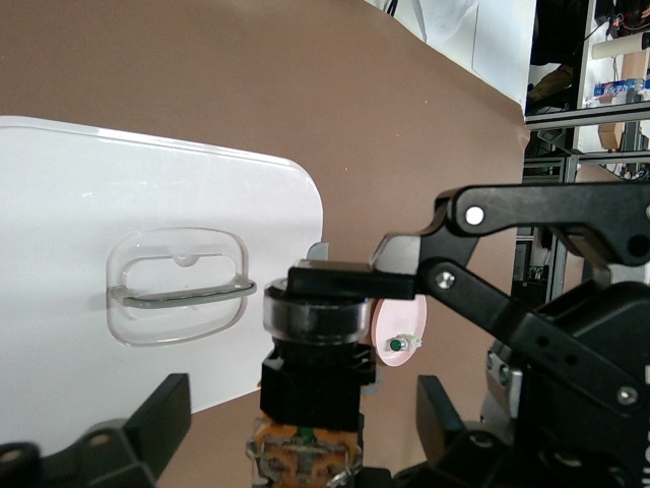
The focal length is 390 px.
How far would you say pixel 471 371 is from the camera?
114.7 cm

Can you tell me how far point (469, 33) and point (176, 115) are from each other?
776 millimetres

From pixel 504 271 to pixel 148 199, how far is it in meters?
1.160

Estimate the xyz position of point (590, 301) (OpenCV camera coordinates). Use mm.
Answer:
(102, 21, 151)

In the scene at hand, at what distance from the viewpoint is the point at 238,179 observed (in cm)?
35.6

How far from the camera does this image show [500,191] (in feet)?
0.495

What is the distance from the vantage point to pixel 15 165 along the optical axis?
24.0 cm

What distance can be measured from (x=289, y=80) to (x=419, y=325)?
58.4cm

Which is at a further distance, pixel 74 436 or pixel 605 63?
pixel 605 63

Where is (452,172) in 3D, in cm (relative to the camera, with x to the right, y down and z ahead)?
(29.5, -18.1, 93.5)

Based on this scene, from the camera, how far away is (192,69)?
0.468 metres

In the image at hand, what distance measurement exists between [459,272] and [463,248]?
0.039 feet

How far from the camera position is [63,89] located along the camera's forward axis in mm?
380

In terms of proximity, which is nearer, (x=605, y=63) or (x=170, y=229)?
(x=170, y=229)

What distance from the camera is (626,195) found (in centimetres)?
14.3

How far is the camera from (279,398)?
0.163 m
